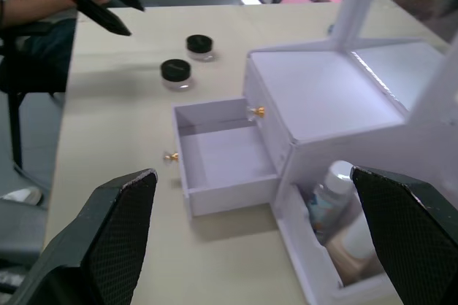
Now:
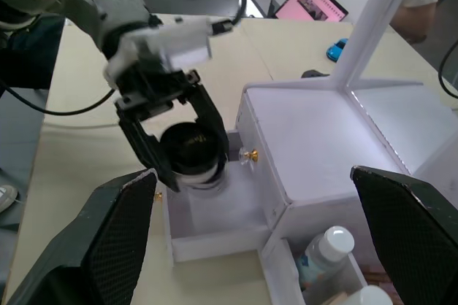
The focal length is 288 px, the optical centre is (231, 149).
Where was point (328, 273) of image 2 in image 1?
[336, 207]
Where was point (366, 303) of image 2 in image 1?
hidden
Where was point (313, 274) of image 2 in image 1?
[322, 212]
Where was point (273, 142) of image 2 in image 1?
[277, 95]
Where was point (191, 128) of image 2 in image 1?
moved
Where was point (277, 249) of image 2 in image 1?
[287, 195]
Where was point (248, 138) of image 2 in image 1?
[254, 97]
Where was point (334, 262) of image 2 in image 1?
[341, 194]
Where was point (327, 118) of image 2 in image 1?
[328, 74]
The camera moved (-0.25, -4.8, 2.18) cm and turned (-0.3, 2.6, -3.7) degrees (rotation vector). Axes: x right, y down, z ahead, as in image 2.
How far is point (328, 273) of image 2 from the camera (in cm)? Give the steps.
In image 1: (336, 207)
Lens distortion: small
Corrected for the turn = (336, 207) rotated by (0.3, -2.6, 3.7) degrees = (318, 211)
Disparity in y = 211 - 273 = -62 px
Pixels from centre = 211 - 149 = 62 px
Depth = (focal length * move down - pixels from centre * move ahead) / disparity = (288 * (-4.8) - 62 * 2.18) / (-62) = (-1382.4 - 135.16) / (-62) = -1517.56 / (-62) = 24.5 cm
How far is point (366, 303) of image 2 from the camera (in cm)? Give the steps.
In image 1: hidden, so can't triangulate
Depth by eye: about 19.2 cm
